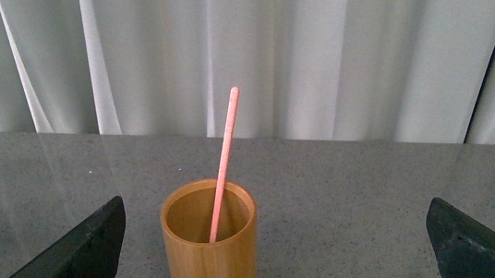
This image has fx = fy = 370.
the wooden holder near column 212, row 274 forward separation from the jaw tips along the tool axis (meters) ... 0.121
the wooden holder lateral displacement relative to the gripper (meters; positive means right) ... -0.029
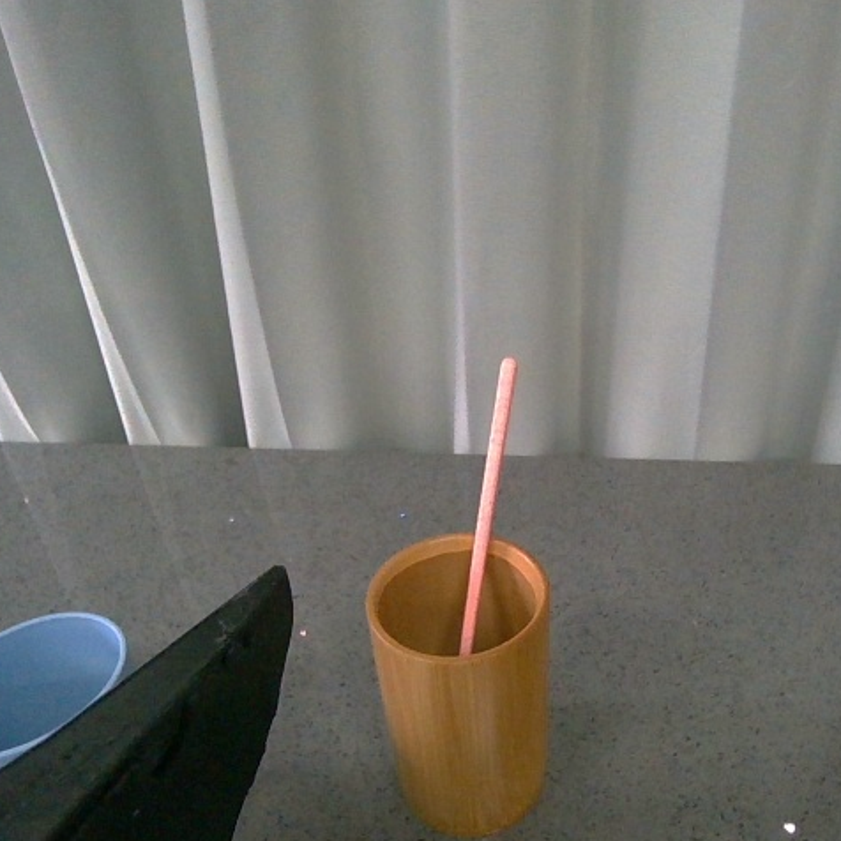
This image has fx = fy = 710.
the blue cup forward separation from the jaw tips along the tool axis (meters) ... 0.157
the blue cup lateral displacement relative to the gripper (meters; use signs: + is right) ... -0.247
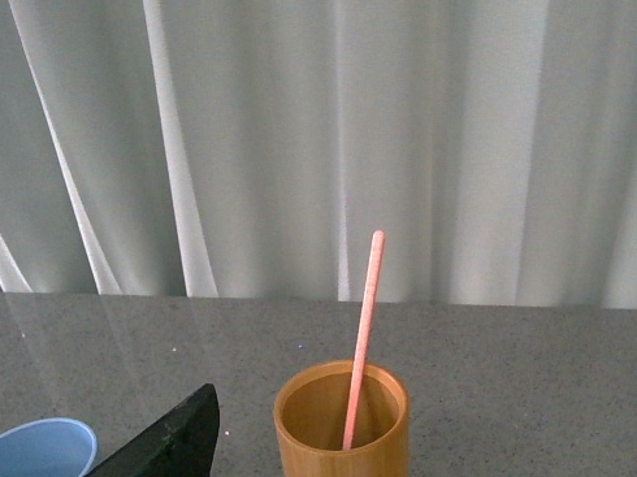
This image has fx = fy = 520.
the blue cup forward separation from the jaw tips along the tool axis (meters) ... 0.157
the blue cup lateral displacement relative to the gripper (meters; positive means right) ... -0.247
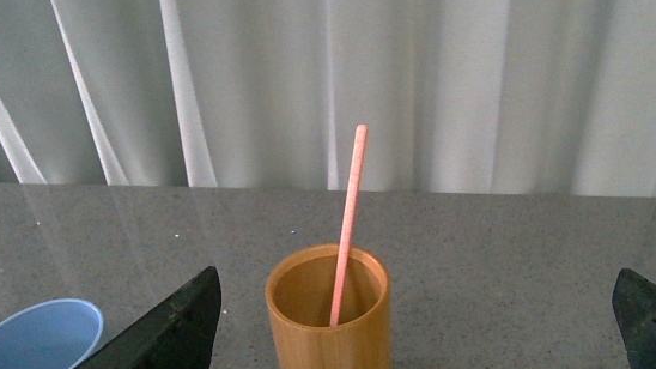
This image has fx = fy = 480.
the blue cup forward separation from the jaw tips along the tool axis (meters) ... 0.162
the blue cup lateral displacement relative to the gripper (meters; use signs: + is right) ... -0.244
